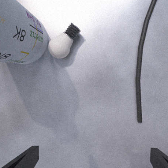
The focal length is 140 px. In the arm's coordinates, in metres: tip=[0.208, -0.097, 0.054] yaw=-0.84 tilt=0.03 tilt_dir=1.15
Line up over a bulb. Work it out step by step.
Bulb: pixel (63, 41)
Where the gripper would land: (96, 111)
Gap right in the image ≈ -0.043 m
Gap up in the image ≈ 0.093 m
Image right, in the arm's axes = (cos(yaw), sin(yaw)) = (cos(-0.84), sin(-0.84)) = (0.667, -0.745)
Image up, in the arm's axes = (-sin(yaw), cos(yaw)) = (0.745, 0.667)
Move = gap right × image right + gap up × image up = -0.043 × (0.667, -0.745) + 0.093 × (0.745, 0.667) = (0.041, 0.094) m
Target = tip + move = (0.208, -0.097) + (0.041, 0.094) = (0.249, -0.003) m
Length of the move = √(0.041² + 0.094²) = 0.103 m
Lined up before moving (within 0.02 m)? 0.103 ≥ 0.02, so no
